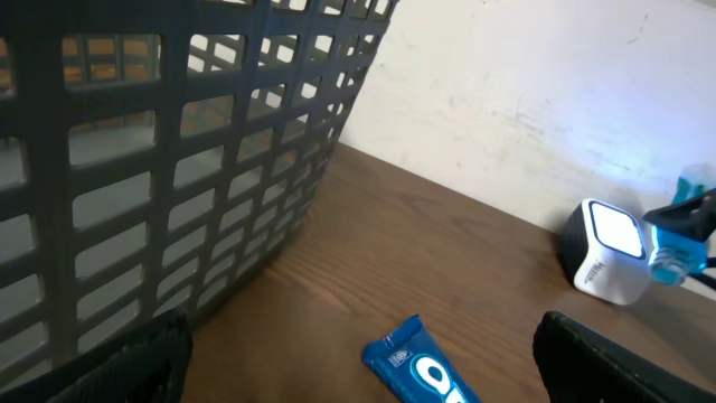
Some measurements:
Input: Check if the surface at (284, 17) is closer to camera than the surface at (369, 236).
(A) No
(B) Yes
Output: B
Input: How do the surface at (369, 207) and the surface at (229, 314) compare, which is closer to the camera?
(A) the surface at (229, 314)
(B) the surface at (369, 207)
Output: A
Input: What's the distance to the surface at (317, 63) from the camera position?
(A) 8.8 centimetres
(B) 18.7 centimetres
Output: B
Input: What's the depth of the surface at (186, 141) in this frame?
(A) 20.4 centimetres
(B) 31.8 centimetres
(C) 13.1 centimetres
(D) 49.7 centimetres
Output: C
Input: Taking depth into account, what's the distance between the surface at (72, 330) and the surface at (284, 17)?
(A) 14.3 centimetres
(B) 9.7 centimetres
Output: A
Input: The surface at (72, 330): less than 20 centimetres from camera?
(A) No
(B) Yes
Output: B
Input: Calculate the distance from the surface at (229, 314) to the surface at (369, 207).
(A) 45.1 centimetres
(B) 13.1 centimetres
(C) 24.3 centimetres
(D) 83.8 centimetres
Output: C
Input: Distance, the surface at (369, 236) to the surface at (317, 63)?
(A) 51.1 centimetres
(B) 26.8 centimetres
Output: B
